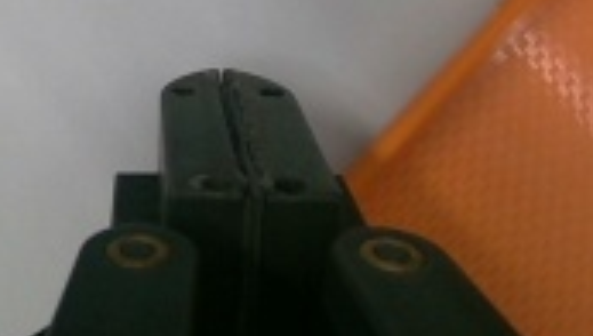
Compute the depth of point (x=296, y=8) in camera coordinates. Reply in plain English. From the look of it, point (x=296, y=8) is 118 mm from the camera.
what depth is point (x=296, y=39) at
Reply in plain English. In camera coordinates, point (x=296, y=39) has a depth of 117 mm.
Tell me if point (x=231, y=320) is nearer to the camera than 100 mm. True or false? True.
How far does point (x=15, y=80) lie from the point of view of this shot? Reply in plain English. Point (x=15, y=80) sits 113 mm from the camera.
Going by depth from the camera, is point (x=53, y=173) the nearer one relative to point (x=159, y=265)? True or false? False.
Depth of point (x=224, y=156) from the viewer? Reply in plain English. Point (x=224, y=156) is at a depth of 81 mm.
